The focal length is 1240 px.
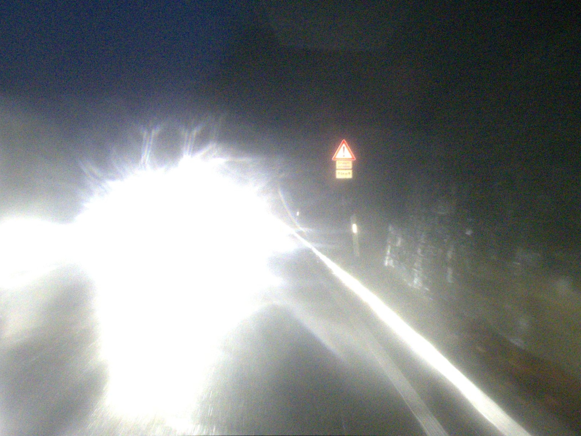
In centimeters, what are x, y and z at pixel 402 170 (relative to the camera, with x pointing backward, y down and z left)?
(-4453, -167, -401)

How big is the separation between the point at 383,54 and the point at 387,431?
37322 mm

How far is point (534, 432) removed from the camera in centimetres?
755

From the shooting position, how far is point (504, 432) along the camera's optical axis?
7.99 metres

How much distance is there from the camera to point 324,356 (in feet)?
38.6

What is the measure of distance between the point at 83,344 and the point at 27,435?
4.98 meters

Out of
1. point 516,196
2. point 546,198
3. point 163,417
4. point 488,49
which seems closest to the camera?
point 163,417

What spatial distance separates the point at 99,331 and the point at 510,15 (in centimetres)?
1413

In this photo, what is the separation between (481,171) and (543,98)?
132 inches

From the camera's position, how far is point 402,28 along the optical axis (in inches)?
1528

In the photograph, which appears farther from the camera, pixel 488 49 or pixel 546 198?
pixel 488 49

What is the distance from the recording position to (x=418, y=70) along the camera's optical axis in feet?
145

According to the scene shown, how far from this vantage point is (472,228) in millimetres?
14922

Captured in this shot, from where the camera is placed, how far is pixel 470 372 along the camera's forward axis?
10.0 metres

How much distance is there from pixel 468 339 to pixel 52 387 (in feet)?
13.6

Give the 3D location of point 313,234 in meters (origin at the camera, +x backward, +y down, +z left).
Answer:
(-44.41, 0.58, -0.83)

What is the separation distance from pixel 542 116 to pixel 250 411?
4.45 metres

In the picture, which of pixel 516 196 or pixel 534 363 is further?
pixel 516 196

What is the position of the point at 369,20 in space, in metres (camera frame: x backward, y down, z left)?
(-38.56, -6.07, -2.44)

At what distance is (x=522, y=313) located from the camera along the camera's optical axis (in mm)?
11610

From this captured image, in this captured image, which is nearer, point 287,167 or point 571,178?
point 571,178

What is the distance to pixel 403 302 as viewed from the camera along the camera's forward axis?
1612cm

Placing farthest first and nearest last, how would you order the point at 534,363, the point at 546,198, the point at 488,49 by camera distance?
the point at 488,49, the point at 546,198, the point at 534,363
